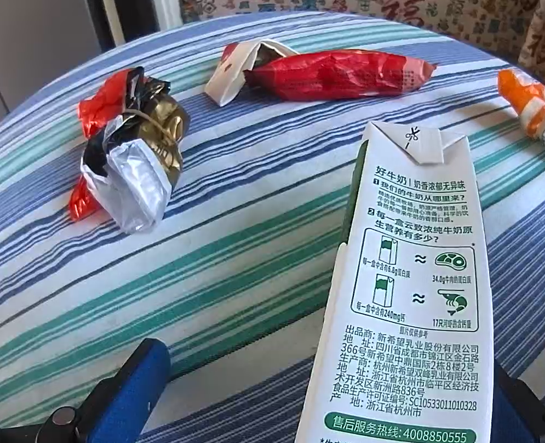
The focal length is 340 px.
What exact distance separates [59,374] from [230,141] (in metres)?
0.149

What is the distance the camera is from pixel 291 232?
0.143 meters

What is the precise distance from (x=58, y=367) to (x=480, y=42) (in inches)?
42.22

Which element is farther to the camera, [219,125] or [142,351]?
[219,125]

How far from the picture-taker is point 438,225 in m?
0.080

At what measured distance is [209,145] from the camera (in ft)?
0.622

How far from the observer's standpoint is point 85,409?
0.068 meters

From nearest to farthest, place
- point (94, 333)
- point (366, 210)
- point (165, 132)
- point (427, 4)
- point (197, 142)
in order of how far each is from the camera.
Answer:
point (366, 210) < point (94, 333) < point (165, 132) < point (197, 142) < point (427, 4)

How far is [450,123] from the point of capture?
0.191 meters

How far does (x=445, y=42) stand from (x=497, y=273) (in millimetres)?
302

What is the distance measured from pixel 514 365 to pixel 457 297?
0.064m

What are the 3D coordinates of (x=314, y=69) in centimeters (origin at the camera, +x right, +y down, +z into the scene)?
(2.4, -9.6, 19.6)

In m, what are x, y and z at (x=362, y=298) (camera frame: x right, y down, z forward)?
(0.019, 0.016, 0.068)

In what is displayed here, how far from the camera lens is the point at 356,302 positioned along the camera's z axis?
2.67 inches

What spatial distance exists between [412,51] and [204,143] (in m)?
0.225

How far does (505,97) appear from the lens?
0.188 m

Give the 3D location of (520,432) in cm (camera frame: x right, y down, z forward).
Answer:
(5.8, 5.0, 5.2)

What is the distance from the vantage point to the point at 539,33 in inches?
23.41

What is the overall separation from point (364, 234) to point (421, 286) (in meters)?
0.019

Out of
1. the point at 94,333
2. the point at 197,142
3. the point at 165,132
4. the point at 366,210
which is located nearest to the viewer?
the point at 366,210

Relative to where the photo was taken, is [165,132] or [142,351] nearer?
[142,351]

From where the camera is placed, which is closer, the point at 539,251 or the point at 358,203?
the point at 358,203

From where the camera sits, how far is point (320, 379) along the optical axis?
0.058 metres
